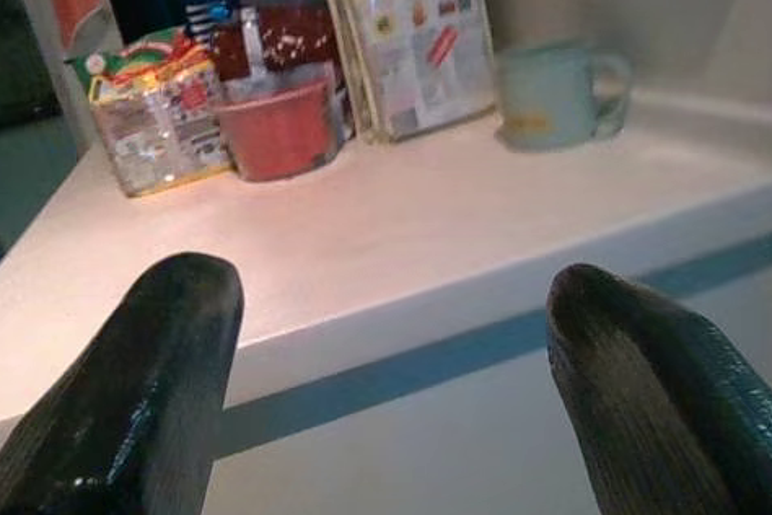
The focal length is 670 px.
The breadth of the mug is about 4.2 inches.
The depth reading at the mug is 21.9 inches.
